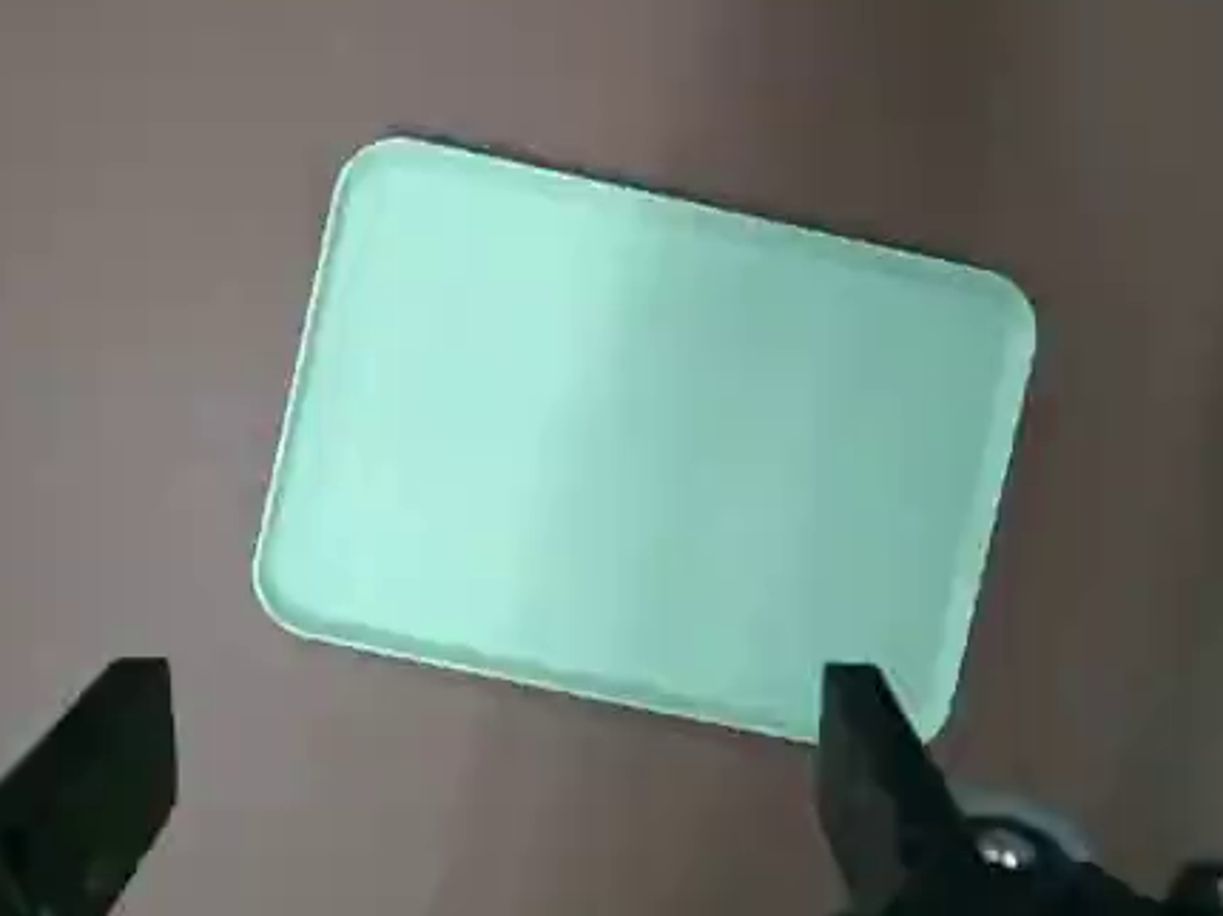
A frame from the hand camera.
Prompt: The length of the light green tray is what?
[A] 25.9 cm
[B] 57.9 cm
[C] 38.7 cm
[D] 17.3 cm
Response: C

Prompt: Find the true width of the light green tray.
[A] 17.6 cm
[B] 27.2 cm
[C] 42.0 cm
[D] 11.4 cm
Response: B

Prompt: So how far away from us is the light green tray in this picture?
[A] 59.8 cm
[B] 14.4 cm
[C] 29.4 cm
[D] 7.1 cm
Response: A

